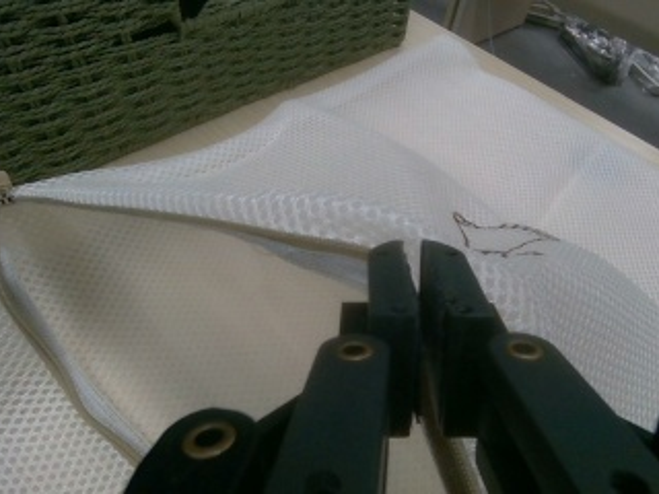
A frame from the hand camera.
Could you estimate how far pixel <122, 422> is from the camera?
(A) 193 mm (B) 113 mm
(A) 193 mm
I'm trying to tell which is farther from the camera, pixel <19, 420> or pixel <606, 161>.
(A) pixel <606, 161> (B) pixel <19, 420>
(A) pixel <606, 161>
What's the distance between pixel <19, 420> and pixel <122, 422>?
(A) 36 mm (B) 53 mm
(A) 36 mm
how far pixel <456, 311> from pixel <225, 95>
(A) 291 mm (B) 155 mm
(A) 291 mm
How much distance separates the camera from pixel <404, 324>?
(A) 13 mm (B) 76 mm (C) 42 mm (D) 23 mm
(B) 76 mm
